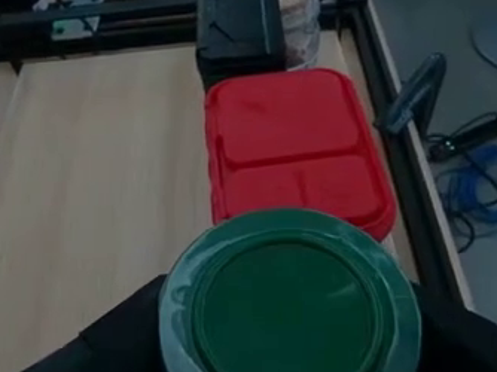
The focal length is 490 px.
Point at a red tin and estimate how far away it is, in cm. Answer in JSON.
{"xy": [302, 145], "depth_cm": 13.7}
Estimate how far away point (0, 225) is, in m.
0.23
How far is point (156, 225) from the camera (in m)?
0.23
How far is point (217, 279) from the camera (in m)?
0.08
